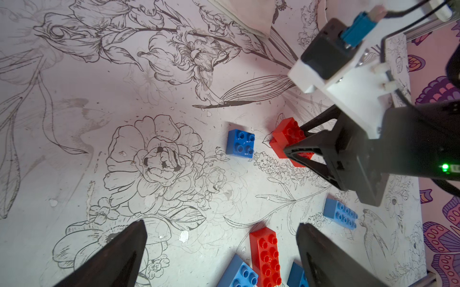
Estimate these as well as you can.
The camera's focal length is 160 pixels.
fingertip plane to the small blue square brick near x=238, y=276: 4.1cm
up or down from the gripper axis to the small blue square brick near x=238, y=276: down
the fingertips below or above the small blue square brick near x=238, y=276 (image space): above
